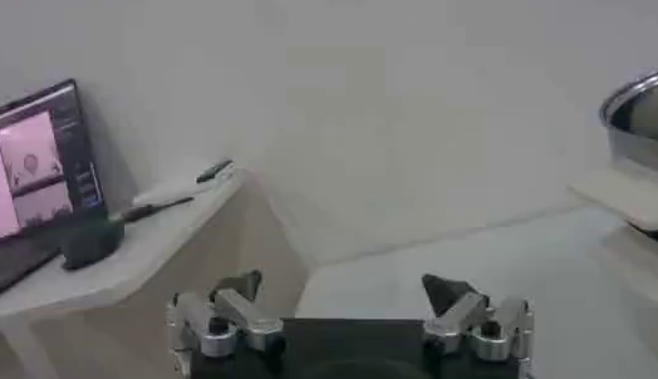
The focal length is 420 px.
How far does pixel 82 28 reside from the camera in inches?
27.37

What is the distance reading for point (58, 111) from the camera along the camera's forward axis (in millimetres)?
723

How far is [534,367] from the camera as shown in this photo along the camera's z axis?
0.41m

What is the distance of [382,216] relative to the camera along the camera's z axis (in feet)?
2.30

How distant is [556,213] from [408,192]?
22.4 cm

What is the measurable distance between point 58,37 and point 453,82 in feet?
2.22

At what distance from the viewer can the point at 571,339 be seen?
16.59 inches

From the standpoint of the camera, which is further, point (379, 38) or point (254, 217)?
point (254, 217)

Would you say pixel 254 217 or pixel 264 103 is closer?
pixel 264 103

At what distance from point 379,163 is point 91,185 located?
50.4 centimetres

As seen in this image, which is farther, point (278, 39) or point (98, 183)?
point (98, 183)

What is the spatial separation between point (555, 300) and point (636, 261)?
0.662ft

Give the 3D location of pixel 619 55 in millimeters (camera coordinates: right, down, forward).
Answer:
(397, -183, 563)

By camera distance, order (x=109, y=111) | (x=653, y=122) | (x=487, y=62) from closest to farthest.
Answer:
(x=653, y=122) → (x=487, y=62) → (x=109, y=111)

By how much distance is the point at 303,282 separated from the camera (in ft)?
2.54

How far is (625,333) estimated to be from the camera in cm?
40.4

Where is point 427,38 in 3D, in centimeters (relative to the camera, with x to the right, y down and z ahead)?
(14.4, -22.1, 60.0)

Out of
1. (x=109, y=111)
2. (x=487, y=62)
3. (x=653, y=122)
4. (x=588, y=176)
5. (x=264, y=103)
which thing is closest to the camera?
(x=588, y=176)

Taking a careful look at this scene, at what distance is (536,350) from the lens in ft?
1.40

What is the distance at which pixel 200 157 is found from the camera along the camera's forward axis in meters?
0.73

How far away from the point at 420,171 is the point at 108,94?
560 millimetres

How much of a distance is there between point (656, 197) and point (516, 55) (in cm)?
39.8

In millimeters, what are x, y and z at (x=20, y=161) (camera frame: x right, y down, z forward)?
(-573, -52, 753)
